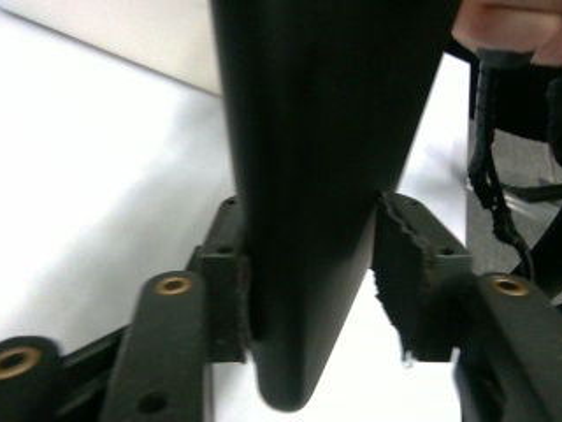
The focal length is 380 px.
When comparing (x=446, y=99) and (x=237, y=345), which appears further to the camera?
(x=446, y=99)

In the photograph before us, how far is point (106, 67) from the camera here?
288 mm

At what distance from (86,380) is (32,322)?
0.141 meters

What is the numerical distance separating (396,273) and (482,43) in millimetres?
119

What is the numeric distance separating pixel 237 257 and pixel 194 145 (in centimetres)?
19.8

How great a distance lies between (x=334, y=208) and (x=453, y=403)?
0.558 feet

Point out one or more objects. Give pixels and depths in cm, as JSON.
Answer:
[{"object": "case", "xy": [306, 159], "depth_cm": 6.6}]

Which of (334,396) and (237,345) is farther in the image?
(334,396)

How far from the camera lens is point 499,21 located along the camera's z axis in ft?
0.476

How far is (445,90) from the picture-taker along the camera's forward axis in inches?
15.19

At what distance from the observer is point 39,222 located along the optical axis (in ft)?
0.665

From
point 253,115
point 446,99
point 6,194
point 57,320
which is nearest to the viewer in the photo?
point 253,115

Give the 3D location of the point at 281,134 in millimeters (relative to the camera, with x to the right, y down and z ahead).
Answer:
(0, -13, 62)

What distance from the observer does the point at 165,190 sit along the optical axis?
0.233 m

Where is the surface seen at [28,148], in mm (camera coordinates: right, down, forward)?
(-153, -38, 229)

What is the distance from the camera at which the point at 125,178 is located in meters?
0.232

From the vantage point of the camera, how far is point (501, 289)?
69 millimetres

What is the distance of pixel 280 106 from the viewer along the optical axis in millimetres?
60
